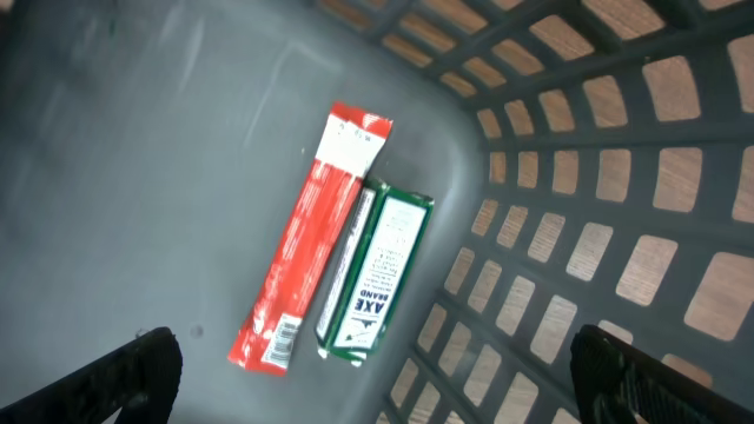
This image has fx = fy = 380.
Question: If the image were flipped top to bottom before planning, on which side, right or left, would the grey plastic basket at x=574, y=130 appear?
Options: left | right
Answer: right

Question: Should a centred tool travel towards or away from the right side of the frame to grab the grey plastic basket at x=574, y=130?
Options: towards | away from
Answer: towards

